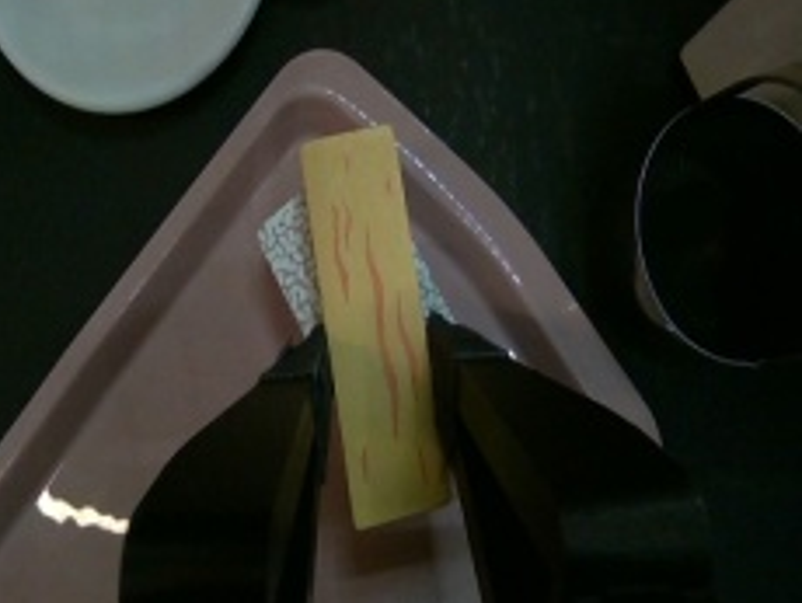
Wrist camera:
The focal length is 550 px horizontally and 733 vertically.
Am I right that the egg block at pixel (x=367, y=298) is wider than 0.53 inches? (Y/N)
Y
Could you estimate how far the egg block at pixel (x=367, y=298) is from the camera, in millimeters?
The distance between the lens and the egg block at pixel (x=367, y=298) is 138 millimeters.
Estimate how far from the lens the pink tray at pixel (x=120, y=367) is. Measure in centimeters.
The pink tray at pixel (x=120, y=367) appears at a camera distance of 16.9 centimeters.
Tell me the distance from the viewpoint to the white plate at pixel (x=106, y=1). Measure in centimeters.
The white plate at pixel (x=106, y=1) has a depth from the camera of 18.0 centimeters.
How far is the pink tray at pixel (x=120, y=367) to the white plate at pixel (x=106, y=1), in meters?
distance from the pink tray at pixel (x=120, y=367) to the white plate at pixel (x=106, y=1) is roughly 0.091 meters
